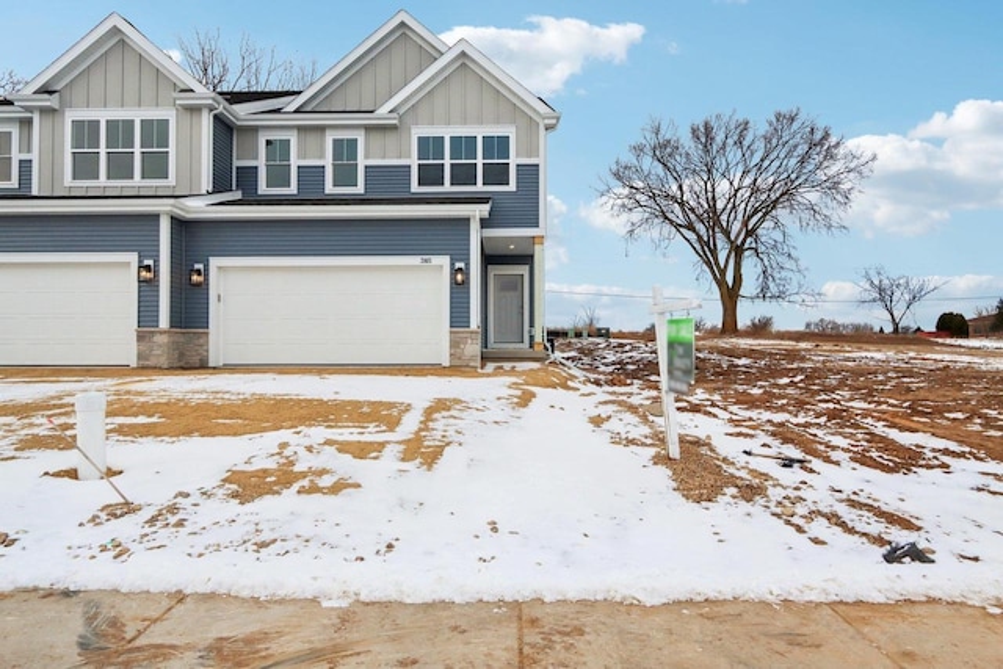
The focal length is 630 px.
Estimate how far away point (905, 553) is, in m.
3.834
